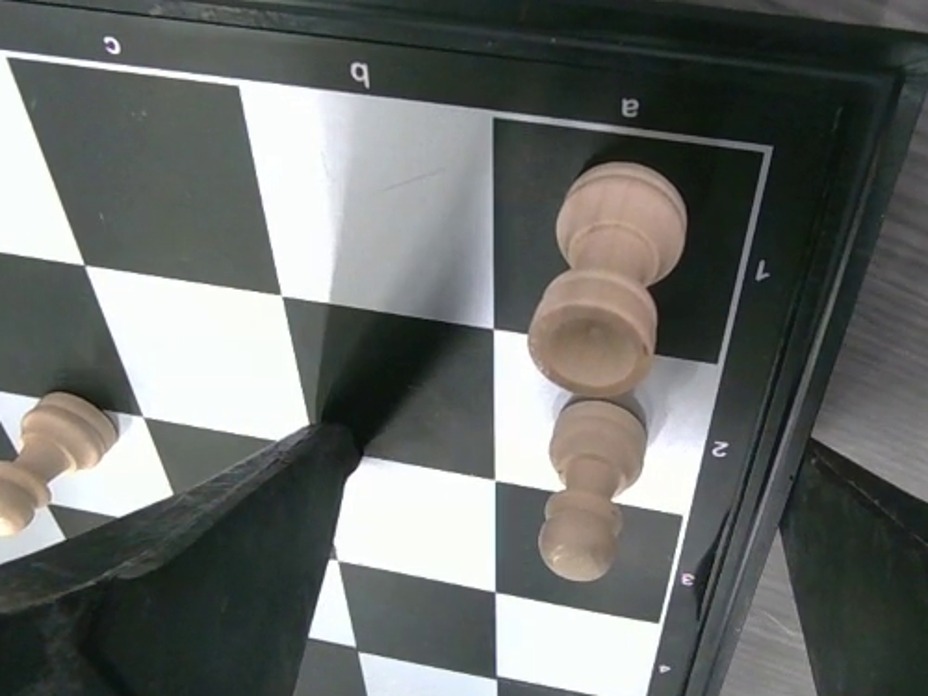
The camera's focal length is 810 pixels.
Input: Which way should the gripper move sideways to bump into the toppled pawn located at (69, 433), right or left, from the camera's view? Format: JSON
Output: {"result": "left"}
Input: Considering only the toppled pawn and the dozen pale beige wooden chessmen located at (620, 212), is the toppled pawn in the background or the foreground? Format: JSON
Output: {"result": "the background"}
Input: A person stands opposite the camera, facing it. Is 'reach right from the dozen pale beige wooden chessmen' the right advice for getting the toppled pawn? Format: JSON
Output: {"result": "yes"}
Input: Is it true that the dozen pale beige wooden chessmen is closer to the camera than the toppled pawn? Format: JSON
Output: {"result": "yes"}
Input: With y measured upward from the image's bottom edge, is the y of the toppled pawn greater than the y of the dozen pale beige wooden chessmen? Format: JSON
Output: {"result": "no"}
